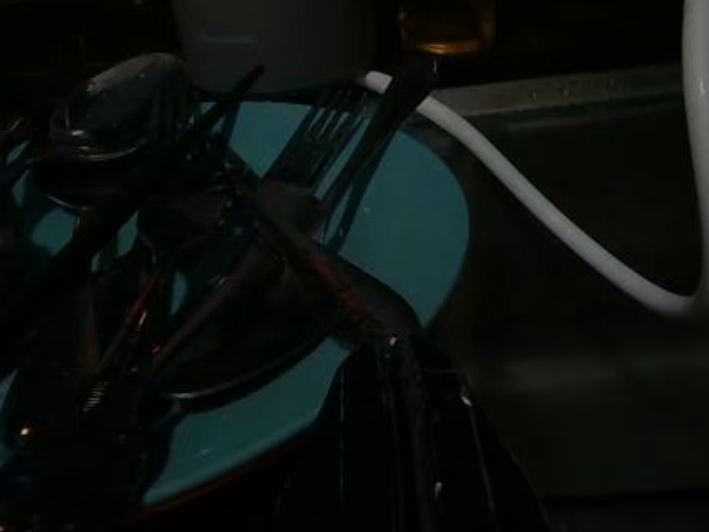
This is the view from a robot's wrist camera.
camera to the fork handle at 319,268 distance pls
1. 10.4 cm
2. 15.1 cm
2
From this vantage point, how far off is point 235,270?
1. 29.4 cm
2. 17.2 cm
2
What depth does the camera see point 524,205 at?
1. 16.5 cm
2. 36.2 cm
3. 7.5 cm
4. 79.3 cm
2
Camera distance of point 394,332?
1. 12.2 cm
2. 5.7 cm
1
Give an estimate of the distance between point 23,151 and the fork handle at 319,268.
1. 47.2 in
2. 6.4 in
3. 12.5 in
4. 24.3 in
2
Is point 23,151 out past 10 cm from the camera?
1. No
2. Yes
2
